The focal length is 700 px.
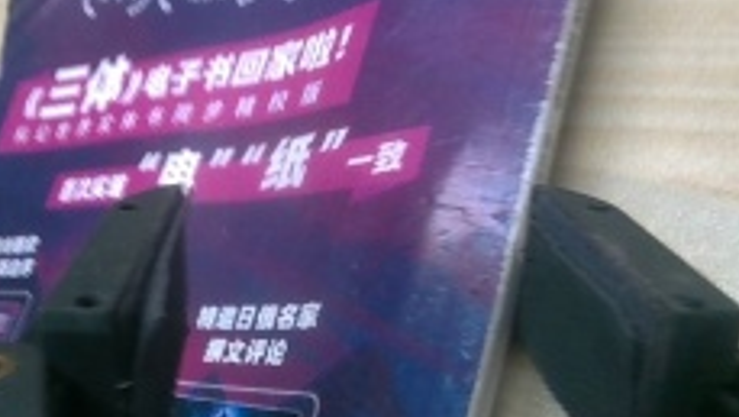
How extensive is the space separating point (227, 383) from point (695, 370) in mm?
86

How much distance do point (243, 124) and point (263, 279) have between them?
1.53 inches

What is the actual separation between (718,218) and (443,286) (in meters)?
0.04

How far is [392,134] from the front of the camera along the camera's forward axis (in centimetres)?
13.5

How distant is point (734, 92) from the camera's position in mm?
117

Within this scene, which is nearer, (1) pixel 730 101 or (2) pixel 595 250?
(2) pixel 595 250

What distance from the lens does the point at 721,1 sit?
0.12 m

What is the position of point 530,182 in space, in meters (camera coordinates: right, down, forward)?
(0.021, -0.003, 0.096)

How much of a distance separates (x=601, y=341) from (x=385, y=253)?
0.175ft

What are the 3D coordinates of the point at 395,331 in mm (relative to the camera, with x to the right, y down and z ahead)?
(4, 20, 119)

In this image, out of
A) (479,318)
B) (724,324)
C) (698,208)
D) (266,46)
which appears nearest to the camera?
(724,324)

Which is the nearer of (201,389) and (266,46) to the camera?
(201,389)

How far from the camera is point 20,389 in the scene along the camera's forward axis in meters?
0.06

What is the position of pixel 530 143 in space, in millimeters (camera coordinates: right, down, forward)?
(21, -9, 97)

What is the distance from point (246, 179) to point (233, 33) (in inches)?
1.68

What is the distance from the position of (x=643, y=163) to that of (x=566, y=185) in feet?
0.04

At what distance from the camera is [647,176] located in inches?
4.66

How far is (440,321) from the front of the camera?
10.6 cm

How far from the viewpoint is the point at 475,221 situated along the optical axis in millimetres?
97

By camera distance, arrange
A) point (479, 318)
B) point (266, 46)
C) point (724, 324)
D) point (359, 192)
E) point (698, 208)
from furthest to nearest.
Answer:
point (266, 46), point (359, 192), point (698, 208), point (479, 318), point (724, 324)

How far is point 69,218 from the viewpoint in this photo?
0.17 meters

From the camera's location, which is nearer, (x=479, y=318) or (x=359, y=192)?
(x=479, y=318)

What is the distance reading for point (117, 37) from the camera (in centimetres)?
19.4
